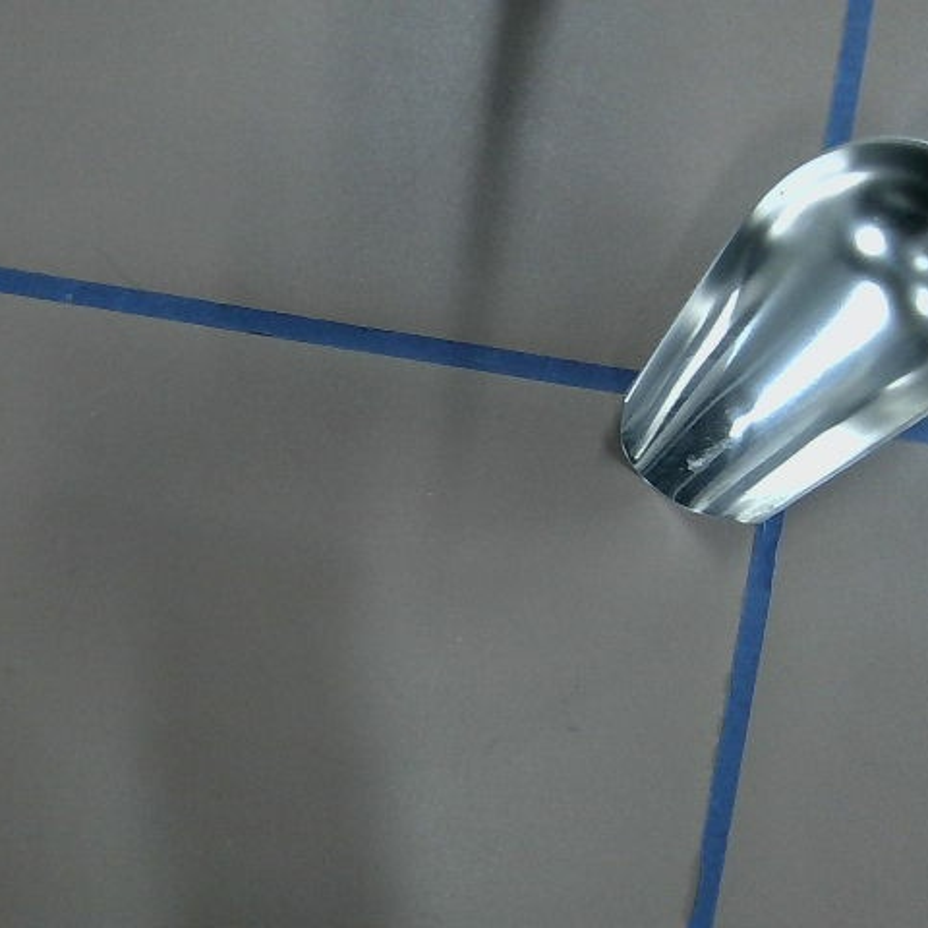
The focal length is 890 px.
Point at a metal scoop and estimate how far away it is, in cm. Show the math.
Location: (845, 310)
Endpoints: (759, 201), (908, 424)
Size in the image = sqrt((908 - 759)**2 + (424 - 201)**2) = 268 px
Physical size ~ 9.6 cm
Distance from the camera = focal length * physical size / size in the image = 890 * 9.6 / 268 = 31.9 cm
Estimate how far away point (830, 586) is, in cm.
35.0
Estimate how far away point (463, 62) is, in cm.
35.2
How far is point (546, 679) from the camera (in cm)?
35.4
